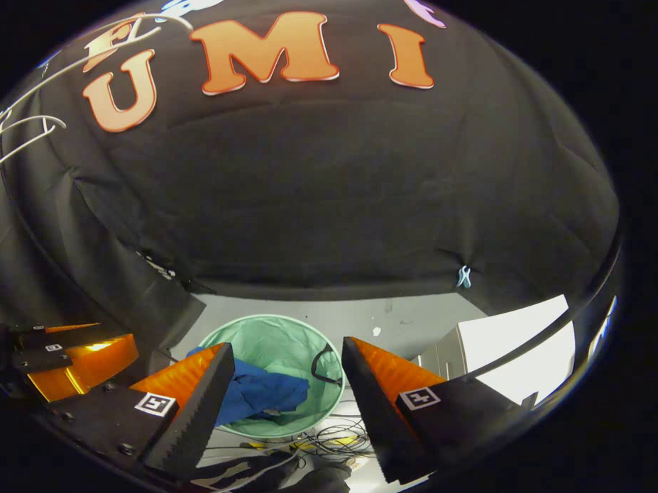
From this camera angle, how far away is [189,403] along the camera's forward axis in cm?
6.4

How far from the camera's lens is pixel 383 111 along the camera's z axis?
537 millimetres

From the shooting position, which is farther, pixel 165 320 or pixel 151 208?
pixel 165 320

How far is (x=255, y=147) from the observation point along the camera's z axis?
59.8 cm

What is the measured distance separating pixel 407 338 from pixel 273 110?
1.219 metres

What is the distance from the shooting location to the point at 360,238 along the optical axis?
0.939 m

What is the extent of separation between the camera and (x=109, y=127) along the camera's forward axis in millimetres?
388

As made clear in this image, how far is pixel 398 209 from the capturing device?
821 millimetres

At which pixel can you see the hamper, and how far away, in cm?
[287, 345], 63.5 cm

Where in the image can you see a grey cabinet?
(520,330)

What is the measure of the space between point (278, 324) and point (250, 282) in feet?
2.174

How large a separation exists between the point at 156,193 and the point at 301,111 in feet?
2.093

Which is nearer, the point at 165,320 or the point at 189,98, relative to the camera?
the point at 189,98

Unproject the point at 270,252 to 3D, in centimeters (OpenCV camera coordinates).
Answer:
(-26.2, 3.2, 99.7)

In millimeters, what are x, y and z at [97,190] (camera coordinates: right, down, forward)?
(-963, -295, 566)

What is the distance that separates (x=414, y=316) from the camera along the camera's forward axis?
3.702 ft

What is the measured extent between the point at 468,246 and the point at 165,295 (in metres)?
1.641

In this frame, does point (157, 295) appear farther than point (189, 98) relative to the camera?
Yes

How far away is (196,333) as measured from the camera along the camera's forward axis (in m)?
1.098
